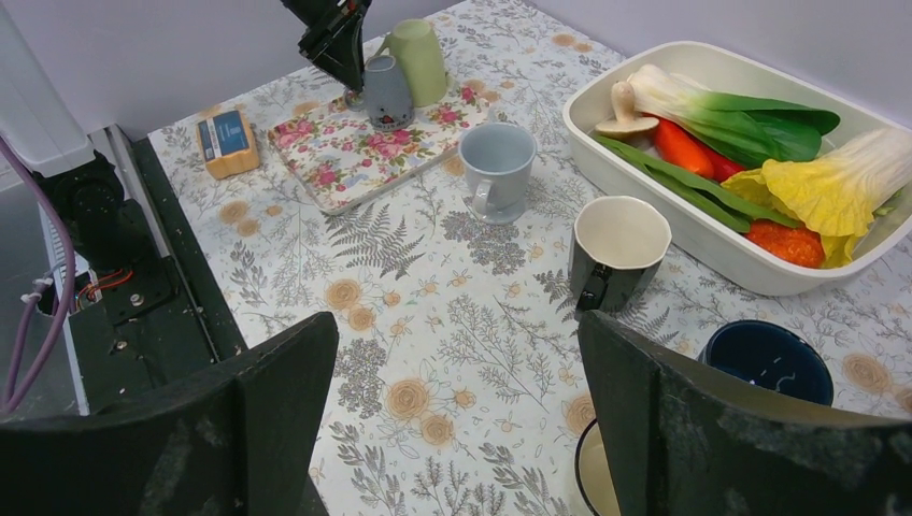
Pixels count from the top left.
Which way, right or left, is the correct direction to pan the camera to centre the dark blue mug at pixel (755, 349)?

right

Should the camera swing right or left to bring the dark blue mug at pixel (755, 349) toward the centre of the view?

right

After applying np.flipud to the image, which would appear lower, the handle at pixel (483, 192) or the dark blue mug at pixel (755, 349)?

the handle

